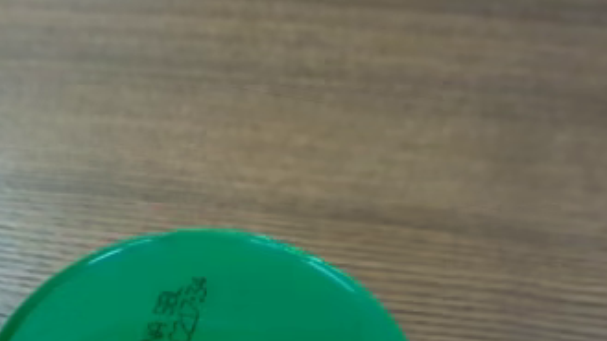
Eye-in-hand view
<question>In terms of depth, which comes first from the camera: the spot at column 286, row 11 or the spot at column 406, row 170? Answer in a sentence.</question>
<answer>The spot at column 406, row 170 is nearer.</answer>
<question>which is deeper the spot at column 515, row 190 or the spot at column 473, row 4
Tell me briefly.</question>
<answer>The spot at column 473, row 4, I'd say.</answer>
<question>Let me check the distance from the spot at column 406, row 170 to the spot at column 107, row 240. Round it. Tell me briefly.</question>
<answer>Estimated: 11 cm.</answer>
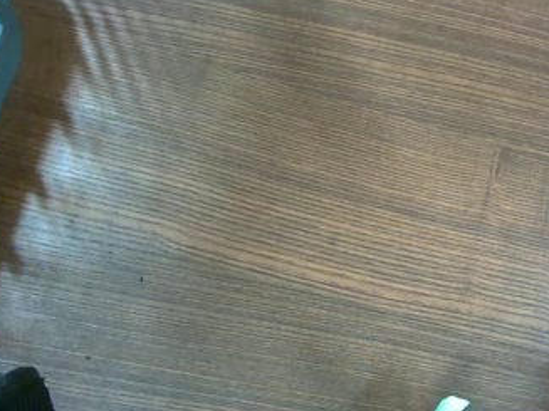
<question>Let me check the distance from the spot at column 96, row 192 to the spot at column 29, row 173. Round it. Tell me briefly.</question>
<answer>Estimated: 3 cm.</answer>
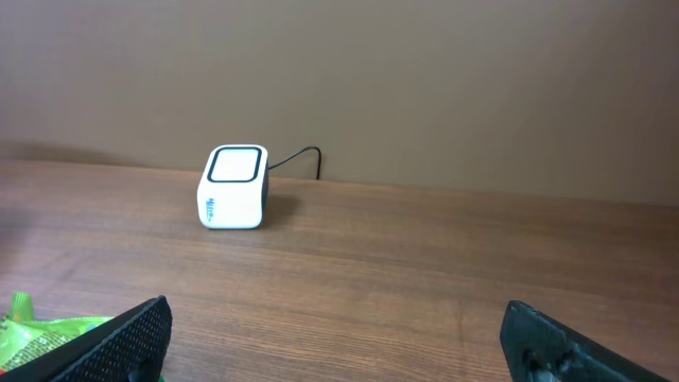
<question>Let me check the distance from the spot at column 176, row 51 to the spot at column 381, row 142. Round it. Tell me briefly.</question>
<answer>Estimated: 39 cm.</answer>
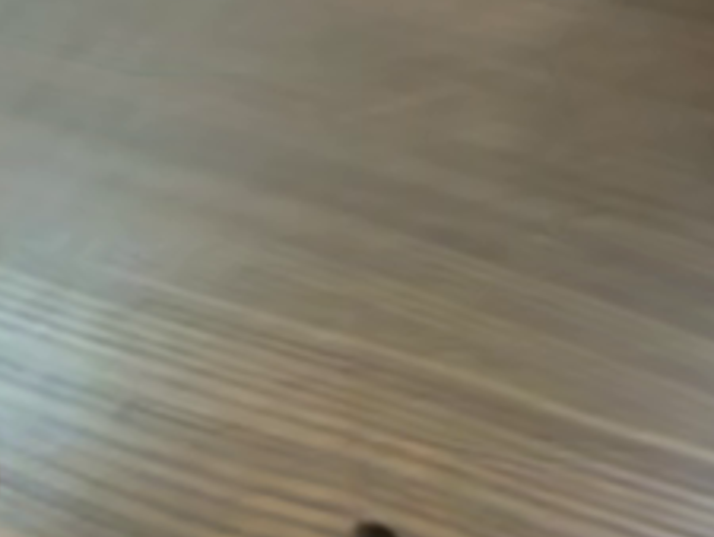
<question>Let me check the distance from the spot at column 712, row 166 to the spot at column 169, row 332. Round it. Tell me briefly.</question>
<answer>Estimated: 14 cm.</answer>
